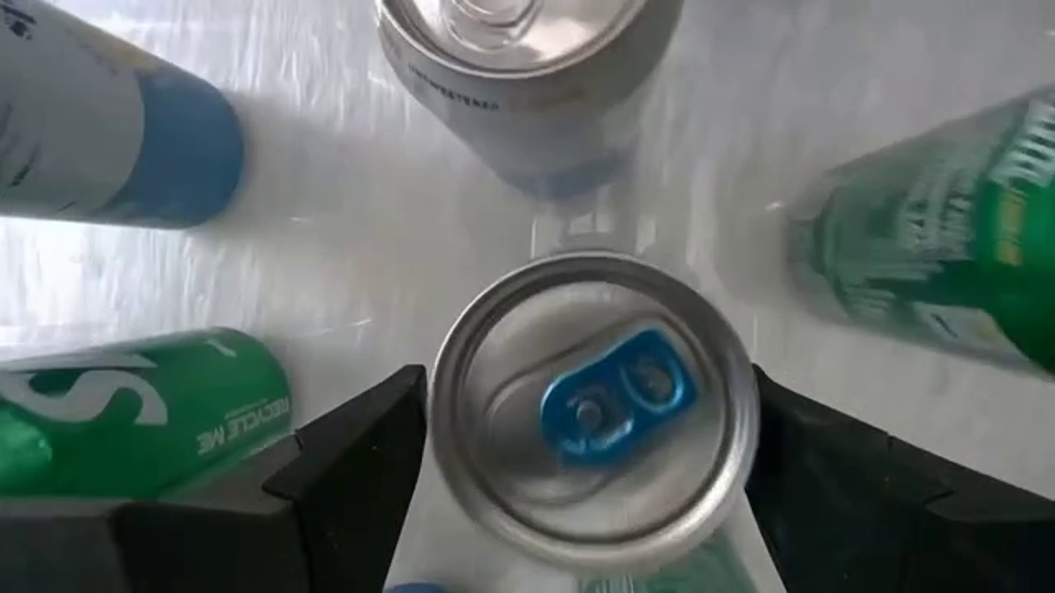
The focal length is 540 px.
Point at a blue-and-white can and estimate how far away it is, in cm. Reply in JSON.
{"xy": [99, 122], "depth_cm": 15.7}
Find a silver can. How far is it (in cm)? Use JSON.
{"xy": [520, 68], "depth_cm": 10.1}
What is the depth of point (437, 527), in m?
0.24
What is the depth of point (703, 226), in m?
0.22
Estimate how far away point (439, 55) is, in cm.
10.2
